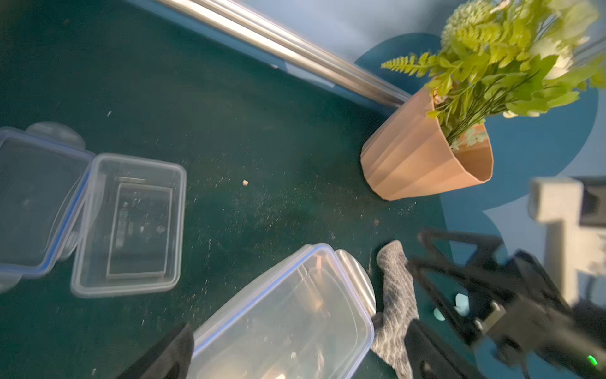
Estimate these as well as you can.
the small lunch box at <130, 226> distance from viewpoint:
0.25 m
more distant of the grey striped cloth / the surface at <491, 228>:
the surface at <491, 228>
